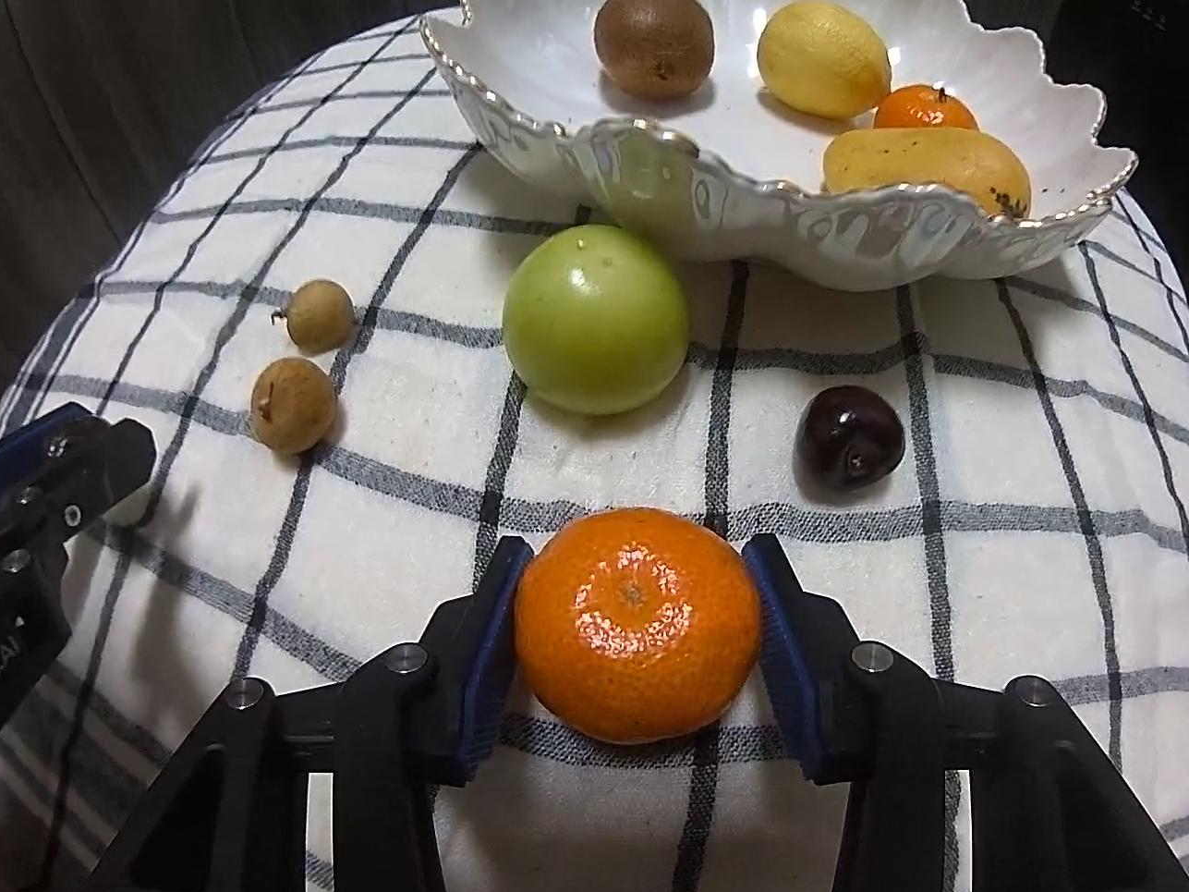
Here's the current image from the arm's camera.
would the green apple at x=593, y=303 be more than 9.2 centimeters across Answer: no
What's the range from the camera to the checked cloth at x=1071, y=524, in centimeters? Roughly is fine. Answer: 13 centimeters
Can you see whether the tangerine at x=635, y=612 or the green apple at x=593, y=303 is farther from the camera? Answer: the green apple
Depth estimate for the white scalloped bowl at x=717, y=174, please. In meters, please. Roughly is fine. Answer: 0.11 meters
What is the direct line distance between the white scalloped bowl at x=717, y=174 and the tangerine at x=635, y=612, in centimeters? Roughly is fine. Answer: 9 centimeters
